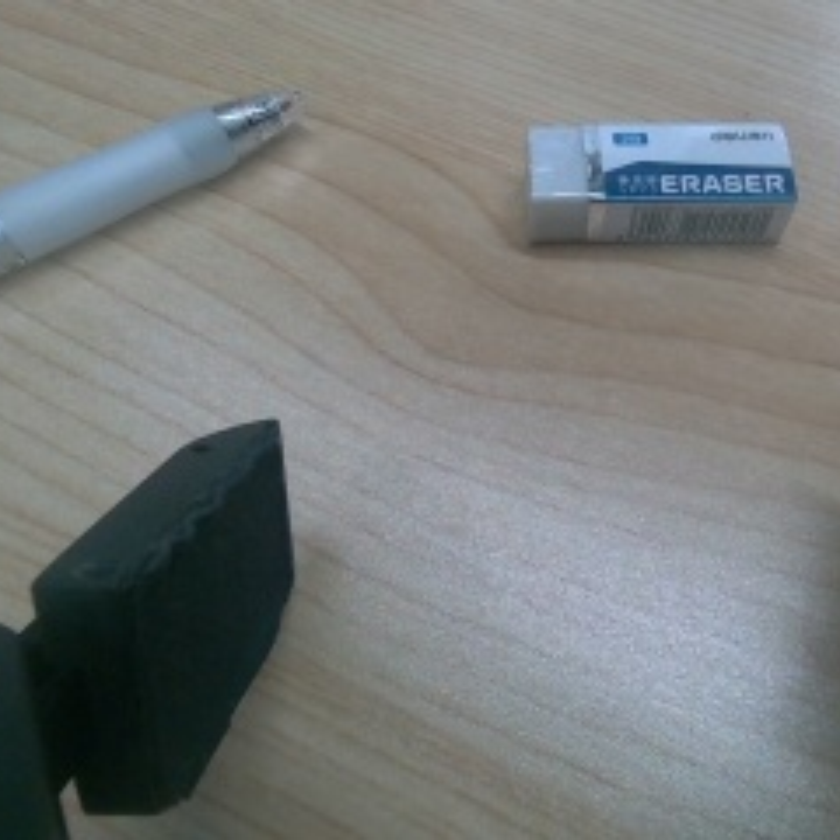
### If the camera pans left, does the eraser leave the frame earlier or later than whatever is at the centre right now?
earlier

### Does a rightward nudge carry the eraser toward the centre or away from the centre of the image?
away from the centre

